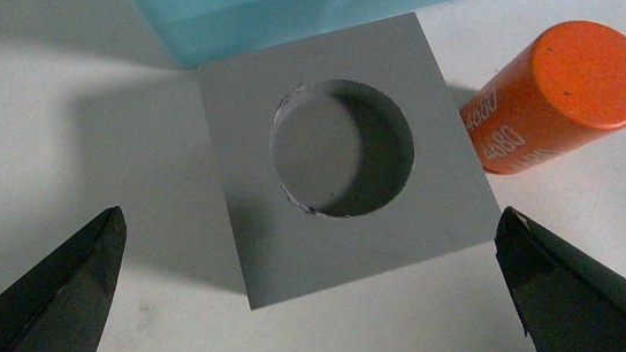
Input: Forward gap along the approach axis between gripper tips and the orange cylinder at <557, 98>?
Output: Approx. 7.0 cm.
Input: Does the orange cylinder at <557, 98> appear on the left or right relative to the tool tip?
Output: Right.
